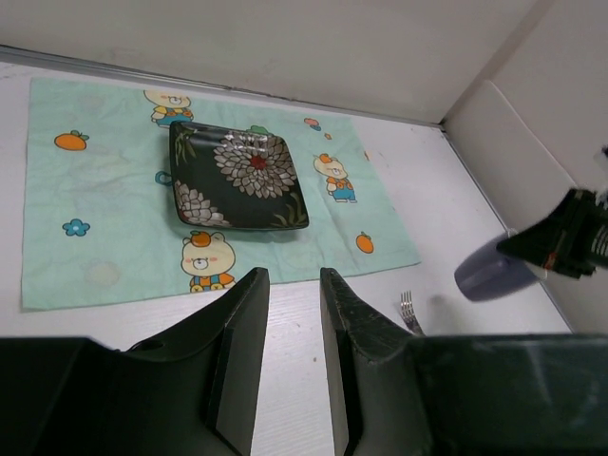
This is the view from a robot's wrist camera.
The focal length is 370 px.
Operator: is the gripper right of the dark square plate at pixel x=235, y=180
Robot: Yes.
